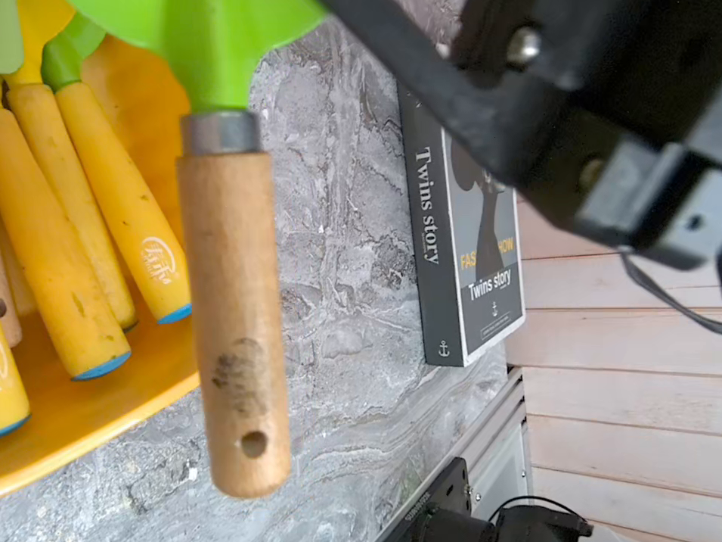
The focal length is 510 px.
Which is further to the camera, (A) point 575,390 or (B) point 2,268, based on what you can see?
(A) point 575,390

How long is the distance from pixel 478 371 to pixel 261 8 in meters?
0.539

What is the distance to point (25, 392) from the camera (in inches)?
6.99

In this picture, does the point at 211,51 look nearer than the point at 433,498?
Yes

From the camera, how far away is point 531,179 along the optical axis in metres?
0.114

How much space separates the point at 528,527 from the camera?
41.0cm

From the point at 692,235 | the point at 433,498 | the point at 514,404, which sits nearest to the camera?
the point at 692,235

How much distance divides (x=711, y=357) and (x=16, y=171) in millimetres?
691

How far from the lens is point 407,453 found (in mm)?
461

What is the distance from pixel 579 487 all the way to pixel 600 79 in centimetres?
73.0

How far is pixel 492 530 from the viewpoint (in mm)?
441

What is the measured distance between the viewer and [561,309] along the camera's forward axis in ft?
2.236

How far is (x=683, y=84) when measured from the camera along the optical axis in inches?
3.77

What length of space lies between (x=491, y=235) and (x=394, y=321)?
0.492ft

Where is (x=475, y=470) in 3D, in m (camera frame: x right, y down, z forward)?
(0.130, 0.215, 0.580)

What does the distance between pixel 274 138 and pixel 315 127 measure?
1.77 inches

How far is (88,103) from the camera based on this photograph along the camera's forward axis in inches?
8.10

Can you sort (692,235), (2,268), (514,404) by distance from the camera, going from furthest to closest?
1. (514,404)
2. (2,268)
3. (692,235)

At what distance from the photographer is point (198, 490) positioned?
27.6 cm

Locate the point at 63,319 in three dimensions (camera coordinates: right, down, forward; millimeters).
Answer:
(-110, 17, 179)

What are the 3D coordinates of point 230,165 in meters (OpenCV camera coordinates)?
(-0.028, -0.021, 0.108)

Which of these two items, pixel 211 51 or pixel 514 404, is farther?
pixel 514 404

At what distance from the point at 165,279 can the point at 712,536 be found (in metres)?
0.738
